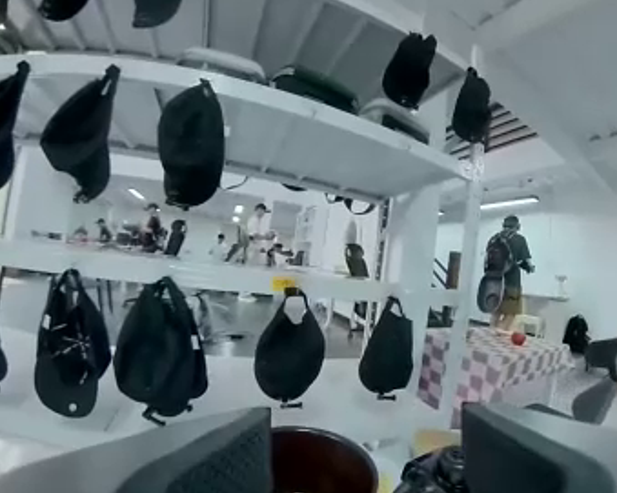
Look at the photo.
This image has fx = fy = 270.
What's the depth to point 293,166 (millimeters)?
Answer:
about 1109mm
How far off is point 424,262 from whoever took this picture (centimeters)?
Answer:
about 126.3cm
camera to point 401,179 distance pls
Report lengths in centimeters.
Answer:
about 100.0cm
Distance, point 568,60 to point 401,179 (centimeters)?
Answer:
about 205.6cm
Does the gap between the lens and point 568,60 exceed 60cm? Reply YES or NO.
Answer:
YES
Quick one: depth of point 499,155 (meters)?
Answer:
about 3.323m
